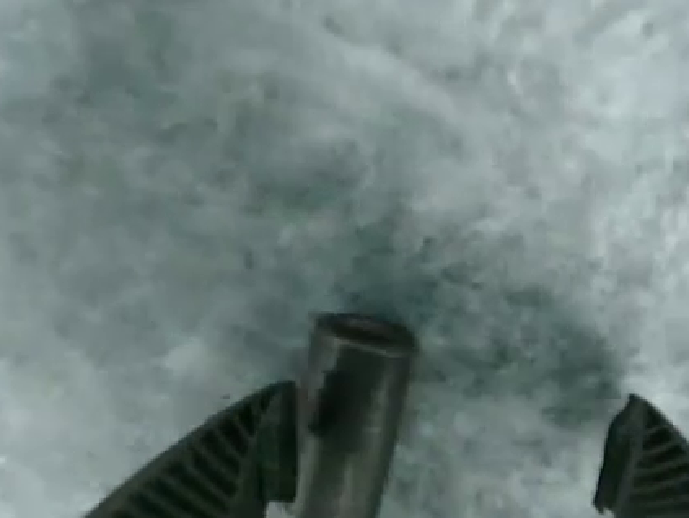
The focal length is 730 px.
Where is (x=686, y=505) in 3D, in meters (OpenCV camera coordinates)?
(0.044, 0.032, 0.094)

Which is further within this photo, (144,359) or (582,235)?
(144,359)

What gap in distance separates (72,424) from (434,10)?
108 millimetres

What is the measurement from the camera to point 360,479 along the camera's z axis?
4.79 inches

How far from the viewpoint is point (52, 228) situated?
0.148 m

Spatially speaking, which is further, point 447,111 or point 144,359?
point 144,359

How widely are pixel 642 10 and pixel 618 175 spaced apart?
0.025 m

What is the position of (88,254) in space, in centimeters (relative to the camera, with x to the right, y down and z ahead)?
(-5.1, -0.1, 14.7)

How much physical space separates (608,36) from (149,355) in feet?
0.331

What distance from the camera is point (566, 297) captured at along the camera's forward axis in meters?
0.121

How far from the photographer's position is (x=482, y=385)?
12.7cm

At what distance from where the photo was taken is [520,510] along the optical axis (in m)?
0.129

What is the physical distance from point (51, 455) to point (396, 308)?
82 mm

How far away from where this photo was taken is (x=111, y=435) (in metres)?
0.151

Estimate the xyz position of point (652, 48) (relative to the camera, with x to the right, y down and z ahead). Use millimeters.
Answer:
(47, -32, 113)

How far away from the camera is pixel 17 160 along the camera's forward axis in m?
0.148

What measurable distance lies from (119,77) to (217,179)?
27 mm

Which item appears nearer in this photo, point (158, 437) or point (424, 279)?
point (424, 279)

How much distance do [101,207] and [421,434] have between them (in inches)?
2.95

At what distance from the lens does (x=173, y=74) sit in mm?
136

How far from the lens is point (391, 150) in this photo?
0.414ft
